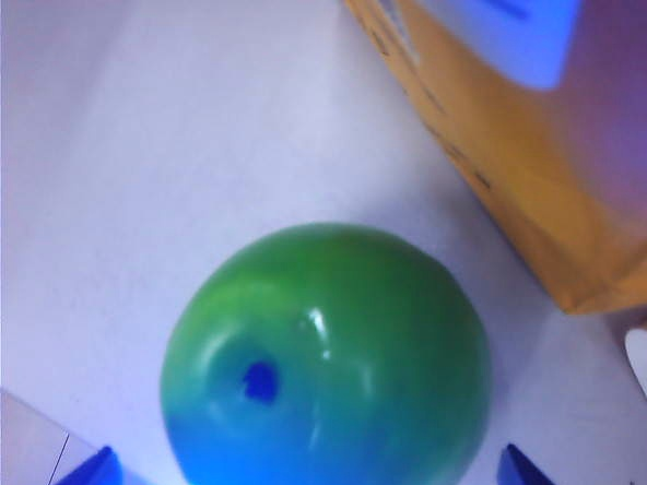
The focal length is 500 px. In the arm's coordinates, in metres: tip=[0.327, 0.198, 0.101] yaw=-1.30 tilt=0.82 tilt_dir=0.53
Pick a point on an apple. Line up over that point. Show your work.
Apple: at (326, 377)
Going straight down, the gripper lands at: (316, 451)
Offset right in the picture ≈ 0.003 m
Offset up in the picture ≈ 0.014 m
Picture right, in the arm's axes = (cos(yaw), sin(yaw)) = (cos(-1.30), sin(-1.30)) = (0.267, -0.964)
Picture up, in the arm's axes = (-sin(yaw), cos(yaw)) = (0.964, 0.267)
Move = offset right * picture right + offset up * picture up = 0.003 * (0.267, -0.964) + 0.014 * (0.964, 0.267) = (0.014, 0.001) m
New position = tip + move = (0.327, 0.198) + (0.014, 0.001) = (0.341, 0.199) m
Length of the move = sqrt(0.014^2 + 0.001^2) = 0.014 m
Lined up before moving (within 0.02 m)? 0.014 < 0.02, so yes
